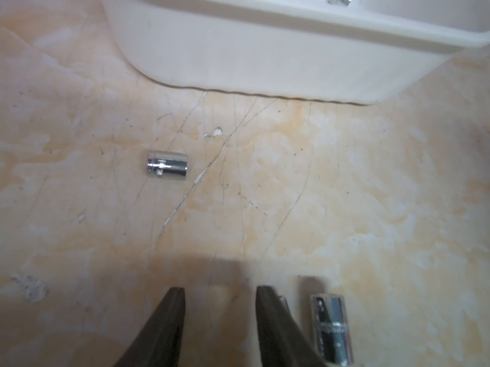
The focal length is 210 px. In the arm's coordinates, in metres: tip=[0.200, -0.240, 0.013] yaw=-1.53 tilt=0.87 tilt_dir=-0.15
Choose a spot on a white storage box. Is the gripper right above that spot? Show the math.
White storage box: pixel (273, 57)
Spot straight below the gripper: (215, 295)
Offset right in the image ≈ 0.020 m
Offset up in the image ≈ 0.108 m
Image right, in the arm's axes = (cos(yaw), sin(yaw)) = (cos(-1.53), sin(-1.53)) = (0.041, -0.999)
Image up, in the arm's axes = (-sin(yaw), cos(yaw)) = (0.999, 0.041)
Move = offset right × image right + offset up × image up = 0.020 × (0.041, -0.999) + 0.108 × (0.999, 0.041) = (0.109, -0.016) m
Goal = tip + move = (0.200, -0.240) + (0.109, -0.016) = (0.309, -0.256) m
Length of the move = √(0.109² + (-0.016)²) = 0.110 m
Lined up (within 0.02 m)? 0.110 ≥ 0.02, so no
